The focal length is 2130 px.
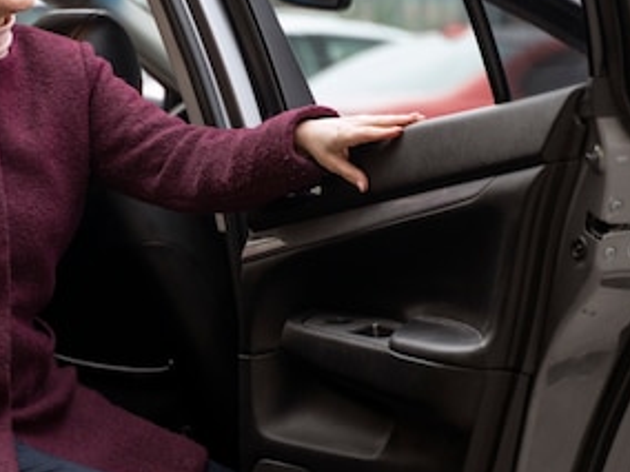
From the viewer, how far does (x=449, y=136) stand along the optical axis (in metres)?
2.73

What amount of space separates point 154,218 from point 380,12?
15.5 meters

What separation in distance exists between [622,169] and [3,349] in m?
0.85

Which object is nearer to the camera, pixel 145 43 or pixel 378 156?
pixel 378 156

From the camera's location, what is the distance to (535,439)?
262 cm

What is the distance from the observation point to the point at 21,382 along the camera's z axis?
9.45ft

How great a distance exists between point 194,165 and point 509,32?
1.38 m

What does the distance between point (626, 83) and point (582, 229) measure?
189 millimetres

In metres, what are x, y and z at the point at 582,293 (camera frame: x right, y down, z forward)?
(0.32, 0.07, 2.58)

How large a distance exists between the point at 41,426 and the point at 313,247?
447mm

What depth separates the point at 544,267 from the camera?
8.57 feet

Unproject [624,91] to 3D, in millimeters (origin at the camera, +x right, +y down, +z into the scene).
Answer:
(362, -169, 2512)

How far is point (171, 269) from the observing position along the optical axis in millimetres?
3172

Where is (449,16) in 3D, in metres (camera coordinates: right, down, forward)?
(1.22, -2.00, 19.50)

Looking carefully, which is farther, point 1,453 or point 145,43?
point 145,43

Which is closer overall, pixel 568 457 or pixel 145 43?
pixel 568 457

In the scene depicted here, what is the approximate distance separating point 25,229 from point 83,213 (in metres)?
0.39

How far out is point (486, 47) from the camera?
3020mm

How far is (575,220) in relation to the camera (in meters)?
2.58

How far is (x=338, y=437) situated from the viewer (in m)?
2.87

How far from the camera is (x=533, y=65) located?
5.32 metres
